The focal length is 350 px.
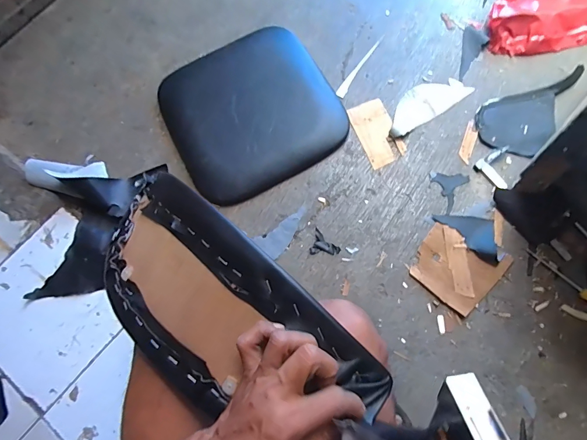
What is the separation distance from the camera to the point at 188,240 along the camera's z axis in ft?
1.208

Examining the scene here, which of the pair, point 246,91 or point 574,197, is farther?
point 246,91

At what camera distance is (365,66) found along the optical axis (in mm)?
836

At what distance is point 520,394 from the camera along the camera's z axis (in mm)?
575

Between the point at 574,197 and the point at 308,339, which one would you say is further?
the point at 574,197

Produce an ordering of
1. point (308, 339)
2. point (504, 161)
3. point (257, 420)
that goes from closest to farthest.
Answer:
point (257, 420) → point (308, 339) → point (504, 161)

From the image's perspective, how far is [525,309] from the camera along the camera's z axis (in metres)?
0.616

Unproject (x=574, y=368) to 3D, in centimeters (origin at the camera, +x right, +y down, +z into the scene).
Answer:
(50.7, 26.7, 57.5)

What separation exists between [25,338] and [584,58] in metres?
1.299

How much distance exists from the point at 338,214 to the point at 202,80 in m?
0.444

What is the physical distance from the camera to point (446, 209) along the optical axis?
27.52 inches

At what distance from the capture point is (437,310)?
640 mm

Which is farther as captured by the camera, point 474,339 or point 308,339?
point 474,339

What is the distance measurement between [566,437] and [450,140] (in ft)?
1.958

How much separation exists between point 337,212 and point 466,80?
425 millimetres

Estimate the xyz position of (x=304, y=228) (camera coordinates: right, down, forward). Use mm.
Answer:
(26, 18, 734)

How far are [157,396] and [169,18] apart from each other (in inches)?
35.89

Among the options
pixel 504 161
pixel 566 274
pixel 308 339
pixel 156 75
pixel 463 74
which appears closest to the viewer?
pixel 308 339

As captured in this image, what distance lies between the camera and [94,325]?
720 mm

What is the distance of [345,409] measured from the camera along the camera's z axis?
269 mm

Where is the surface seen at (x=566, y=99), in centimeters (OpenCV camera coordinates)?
(58.6, -25.8, 71.8)

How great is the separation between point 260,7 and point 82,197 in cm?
62.7

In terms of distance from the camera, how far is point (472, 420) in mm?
213
